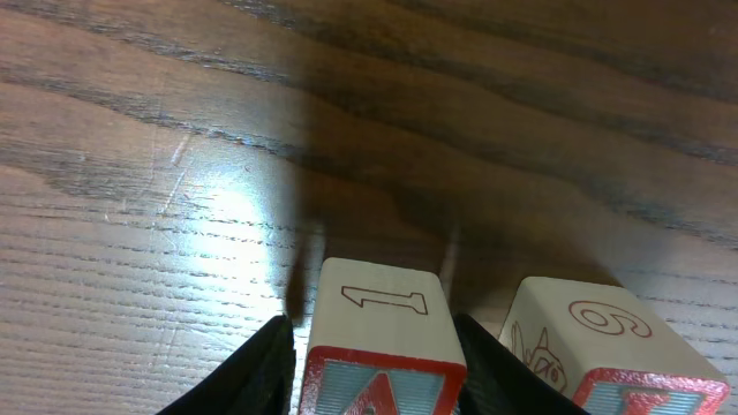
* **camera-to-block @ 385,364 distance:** 2.6 inches
